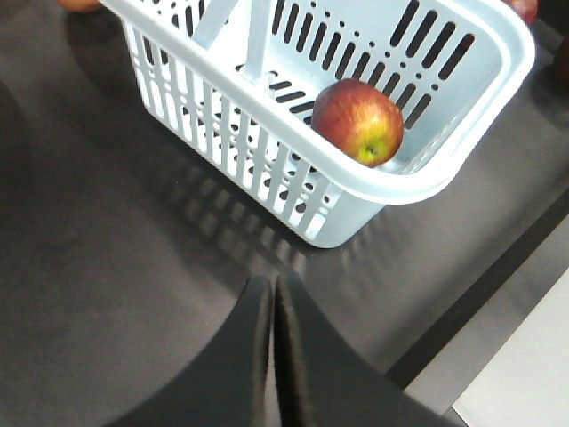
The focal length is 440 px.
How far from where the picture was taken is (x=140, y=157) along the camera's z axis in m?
0.379

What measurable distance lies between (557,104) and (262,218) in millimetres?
371

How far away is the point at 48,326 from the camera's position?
298 millimetres

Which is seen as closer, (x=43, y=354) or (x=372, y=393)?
(x=372, y=393)

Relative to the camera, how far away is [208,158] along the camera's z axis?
14.55 inches

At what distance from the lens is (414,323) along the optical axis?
34.3 cm

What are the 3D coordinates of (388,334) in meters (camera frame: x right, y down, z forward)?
(0.086, 0.104, 0.334)

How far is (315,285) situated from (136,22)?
22.4 cm

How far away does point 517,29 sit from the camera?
300 millimetres

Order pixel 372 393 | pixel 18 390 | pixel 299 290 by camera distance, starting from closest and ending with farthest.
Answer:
pixel 372 393
pixel 299 290
pixel 18 390

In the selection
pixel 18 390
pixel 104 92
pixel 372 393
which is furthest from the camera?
pixel 104 92

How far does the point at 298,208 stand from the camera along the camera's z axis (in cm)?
36.9

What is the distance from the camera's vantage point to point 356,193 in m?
0.230

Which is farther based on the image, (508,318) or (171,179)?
(171,179)

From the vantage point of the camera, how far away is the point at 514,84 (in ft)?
0.929

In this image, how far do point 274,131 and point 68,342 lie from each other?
0.653 ft

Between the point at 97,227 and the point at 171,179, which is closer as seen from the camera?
the point at 97,227

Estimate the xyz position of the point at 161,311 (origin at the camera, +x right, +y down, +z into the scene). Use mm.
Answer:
(-81, 82, 316)

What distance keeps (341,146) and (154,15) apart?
0.172 m

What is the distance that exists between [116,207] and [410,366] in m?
0.252

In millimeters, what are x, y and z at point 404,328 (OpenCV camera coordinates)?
(101, 101, 339)

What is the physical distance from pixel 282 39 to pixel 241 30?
0.138ft

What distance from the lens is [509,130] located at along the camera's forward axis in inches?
18.21
